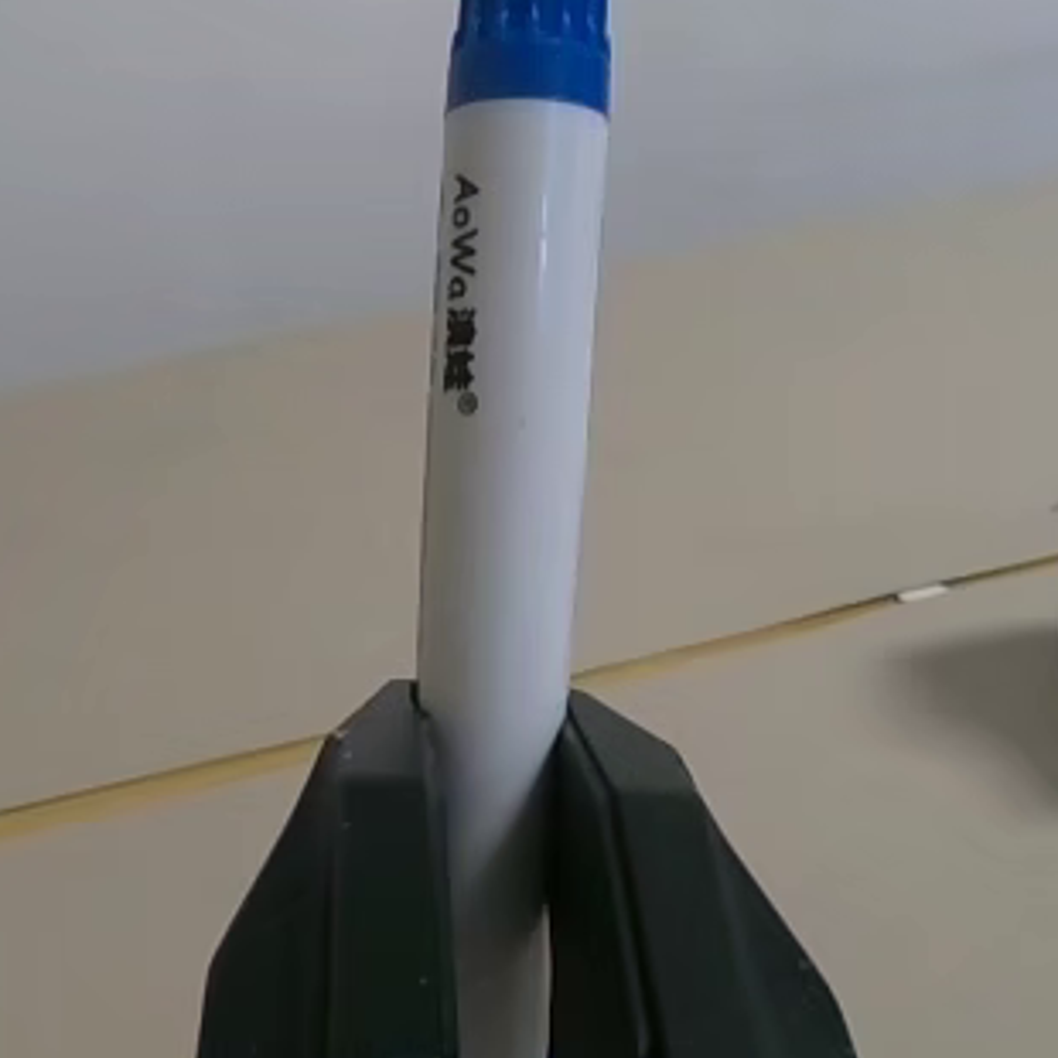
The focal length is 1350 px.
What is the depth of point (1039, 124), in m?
1.279
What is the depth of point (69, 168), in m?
1.087
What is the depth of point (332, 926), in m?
0.092
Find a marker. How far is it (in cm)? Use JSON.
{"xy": [527, 59], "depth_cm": 11.0}
